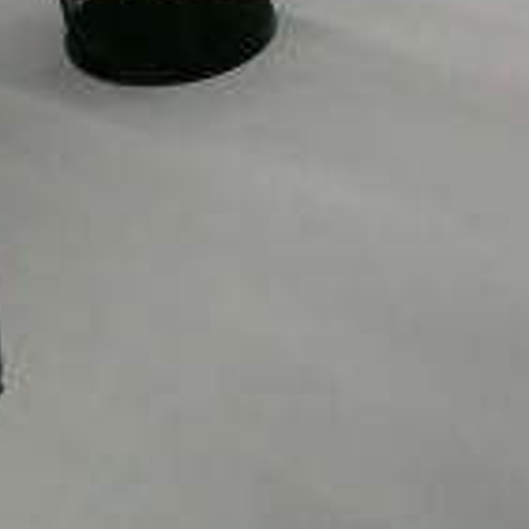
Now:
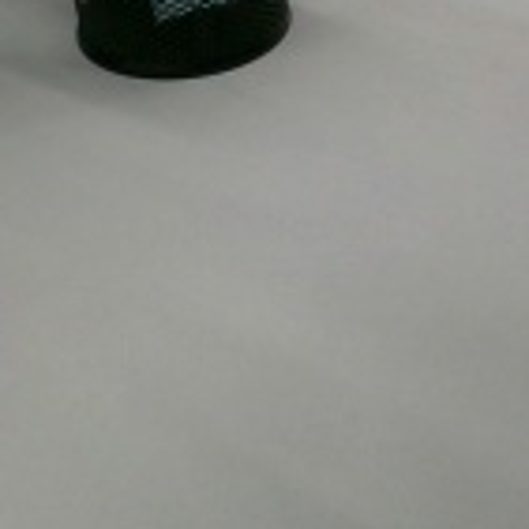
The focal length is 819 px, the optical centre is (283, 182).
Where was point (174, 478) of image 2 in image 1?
[159, 476]
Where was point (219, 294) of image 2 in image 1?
[204, 295]
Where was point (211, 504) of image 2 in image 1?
[196, 501]
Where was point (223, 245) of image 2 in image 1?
[208, 248]
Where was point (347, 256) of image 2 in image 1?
[330, 257]
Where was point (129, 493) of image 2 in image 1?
[115, 491]
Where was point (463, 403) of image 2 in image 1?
[444, 398]
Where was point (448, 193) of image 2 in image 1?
[430, 192]
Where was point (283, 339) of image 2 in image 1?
[267, 338]
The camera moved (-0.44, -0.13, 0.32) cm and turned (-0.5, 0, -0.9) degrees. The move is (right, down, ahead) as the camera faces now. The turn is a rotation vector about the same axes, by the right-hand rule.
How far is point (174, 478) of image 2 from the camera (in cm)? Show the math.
Match in image 1: (159, 476)
Lens distortion: small
Corrected for the turn = (159, 476) rotated by (0.5, 0, 0.9) degrees = (155, 466)
Disparity in x = 155 - 174 = -19 px
Pixels from centre = 155 - 283 = -128 px
Depth = (focal length * move right - pixels from centre * move ahead) / disparity = (819 * (-0.44) - (-128) * 0.32) / (-19) = (-360.36 - (-40.96)) / (-19) = -319.4 / (-19) = 16.8 cm
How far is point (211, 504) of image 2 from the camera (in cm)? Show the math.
Match in image 1: (196, 501)
Lens distortion: small
Corrected for the turn = (196, 501) rotated by (0.5, 0, 0.9) degrees = (191, 491)
Disparity in x = 191 - 211 = -20 px
Pixels from centre = 191 - 283 = -92 px
Depth = (focal length * move right - pixels from centre * move ahead) / disparity = (819 * (-0.44) - (-92) * 0.32) / (-20) = (-360.36 - (-29.44)) / (-20) = -330.92 / (-20) = 16.5 cm
